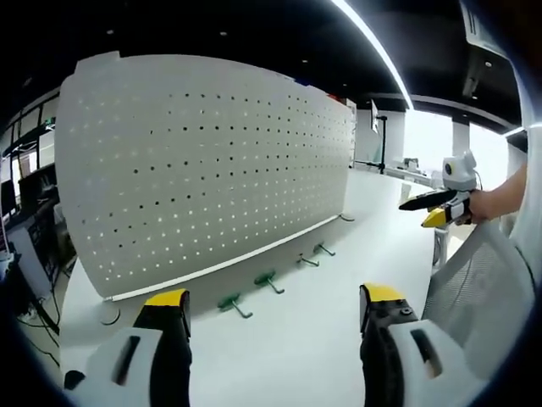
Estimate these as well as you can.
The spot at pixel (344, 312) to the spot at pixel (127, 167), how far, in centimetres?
Roughly 38.2 cm in a straight line.
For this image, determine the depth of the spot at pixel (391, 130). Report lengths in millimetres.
Depth: 4087 mm.
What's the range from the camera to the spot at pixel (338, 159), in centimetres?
Approximately 50.2 cm.
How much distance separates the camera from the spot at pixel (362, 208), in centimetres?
Maybe 68.8 cm.
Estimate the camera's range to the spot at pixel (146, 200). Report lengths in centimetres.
Somewhere near 21.0 cm.
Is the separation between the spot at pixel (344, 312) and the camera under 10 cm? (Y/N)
N
